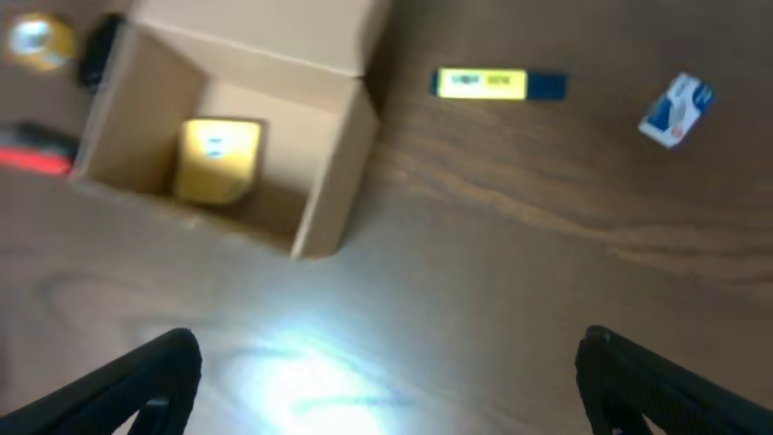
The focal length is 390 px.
fingertip offset to the stick seen at <500, 83> ... 10 cm to the right, 3 cm up, 29 cm forward
the box seen at <332, 181> separation from fingertips ... 21 cm
